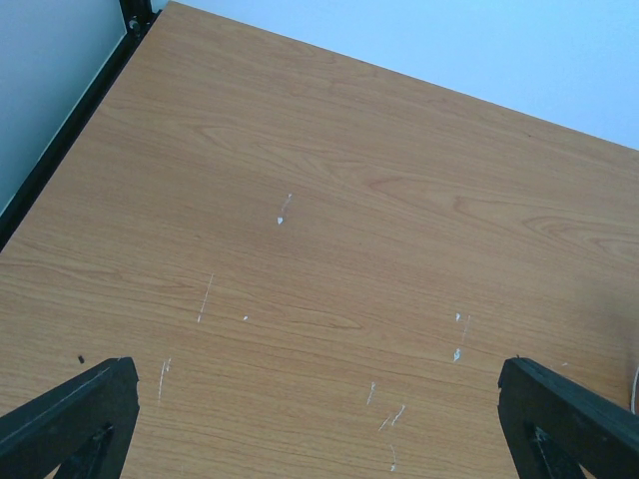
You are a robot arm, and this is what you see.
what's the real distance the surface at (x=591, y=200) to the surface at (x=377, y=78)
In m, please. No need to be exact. I get 0.33 m.
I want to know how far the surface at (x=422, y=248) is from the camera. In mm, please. Its depth is about 424 mm.
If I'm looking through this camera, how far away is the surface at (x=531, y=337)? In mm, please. Approximately 402 mm.
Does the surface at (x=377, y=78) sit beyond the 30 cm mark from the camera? Yes
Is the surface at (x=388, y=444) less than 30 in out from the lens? Yes
